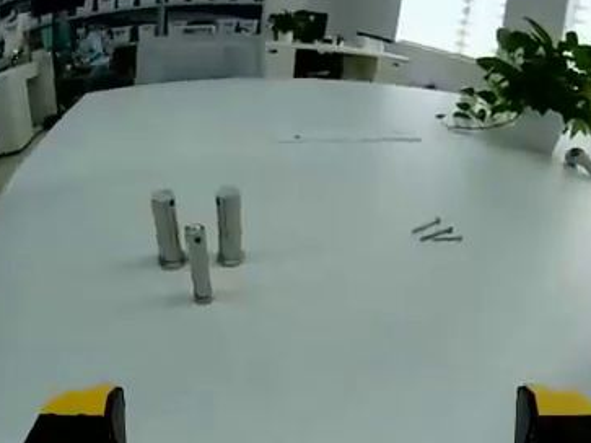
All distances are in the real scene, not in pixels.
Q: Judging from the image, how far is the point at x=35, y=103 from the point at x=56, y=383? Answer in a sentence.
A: The distance from the point at x=35, y=103 to the point at x=56, y=383 is 377.3 cm.
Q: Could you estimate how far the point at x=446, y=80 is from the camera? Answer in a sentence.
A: The depth of the point at x=446, y=80 is 302.6 cm.
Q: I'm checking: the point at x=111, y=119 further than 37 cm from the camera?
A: yes
